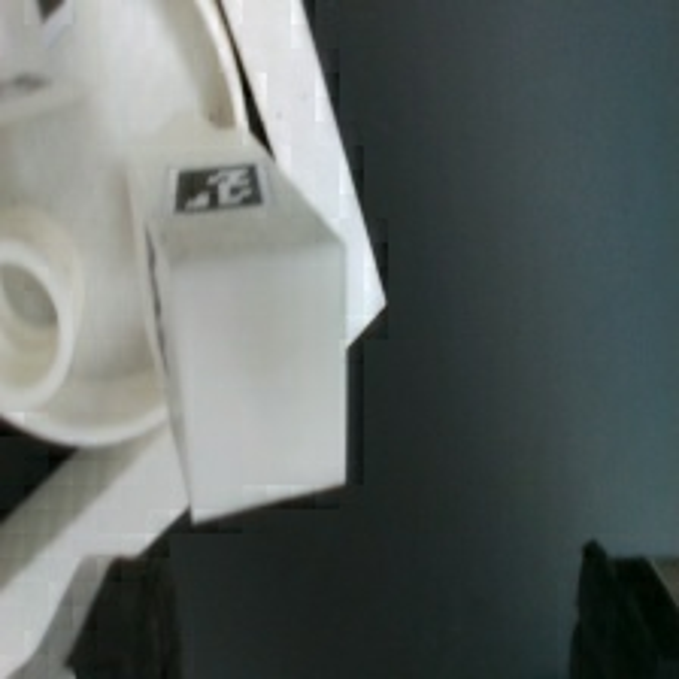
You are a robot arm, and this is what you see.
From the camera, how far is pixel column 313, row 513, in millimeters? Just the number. 236
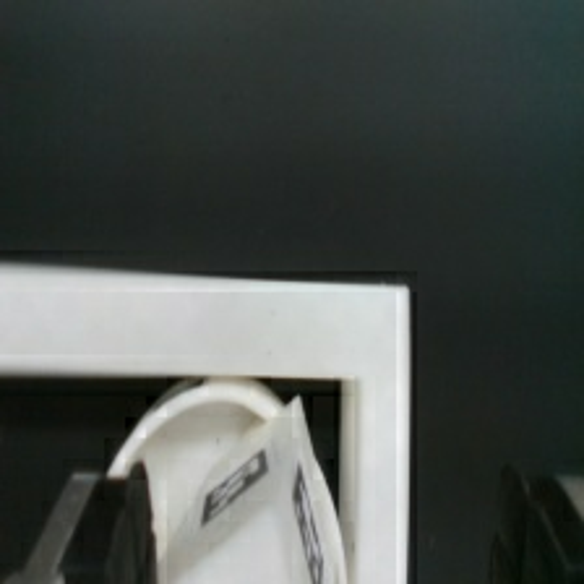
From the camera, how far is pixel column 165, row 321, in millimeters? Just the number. 148
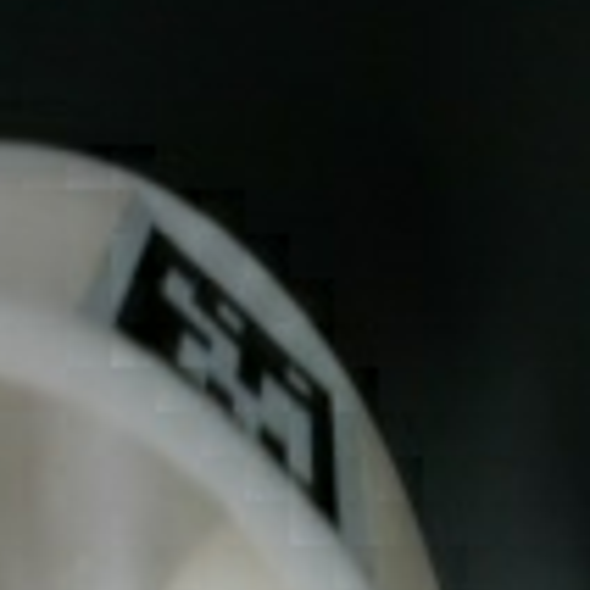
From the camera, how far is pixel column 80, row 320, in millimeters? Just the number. 66
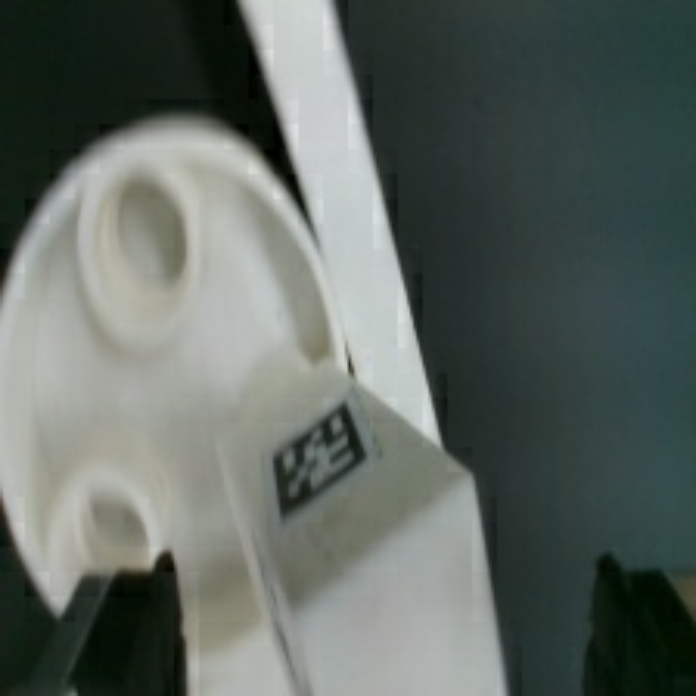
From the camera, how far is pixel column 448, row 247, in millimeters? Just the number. 185
